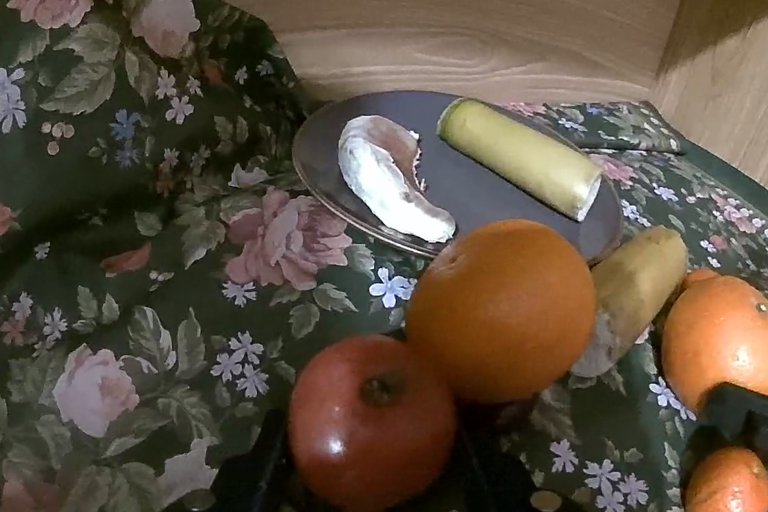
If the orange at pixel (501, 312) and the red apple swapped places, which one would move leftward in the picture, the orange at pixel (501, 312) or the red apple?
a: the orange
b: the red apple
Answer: a: the orange
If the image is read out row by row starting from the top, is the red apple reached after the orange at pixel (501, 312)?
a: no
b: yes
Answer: b: yes
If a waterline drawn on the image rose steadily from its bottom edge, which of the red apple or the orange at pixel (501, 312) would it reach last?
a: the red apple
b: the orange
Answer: b: the orange
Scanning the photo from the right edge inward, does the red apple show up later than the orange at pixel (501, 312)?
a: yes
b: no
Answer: a: yes
